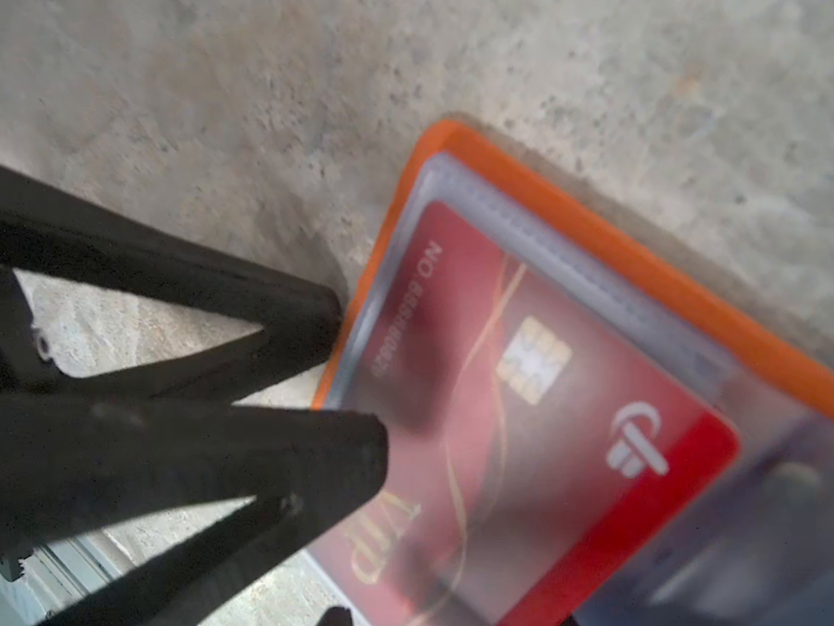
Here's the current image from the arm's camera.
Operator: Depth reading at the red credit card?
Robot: Approximately 0.080 metres.
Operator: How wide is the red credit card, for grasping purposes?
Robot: Just about 0.057 metres.
